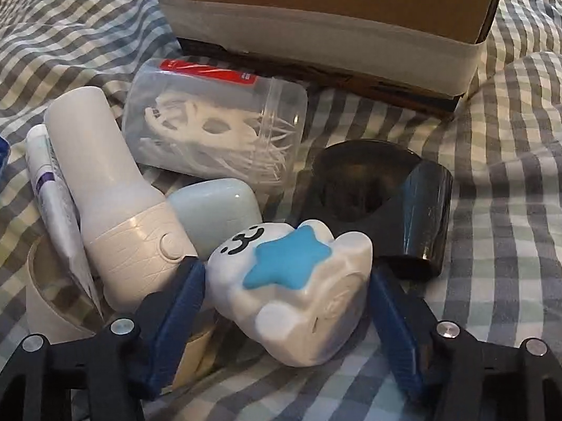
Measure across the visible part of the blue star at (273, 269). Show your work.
Real size: about 3.0 cm
Endpoints: (242, 283), (328, 245)
Apparent size = sqrt((328 - 242)^2 + (283 - 245)^2) = 94 px
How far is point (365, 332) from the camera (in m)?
0.109
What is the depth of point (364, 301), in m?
0.108
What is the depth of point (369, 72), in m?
0.186
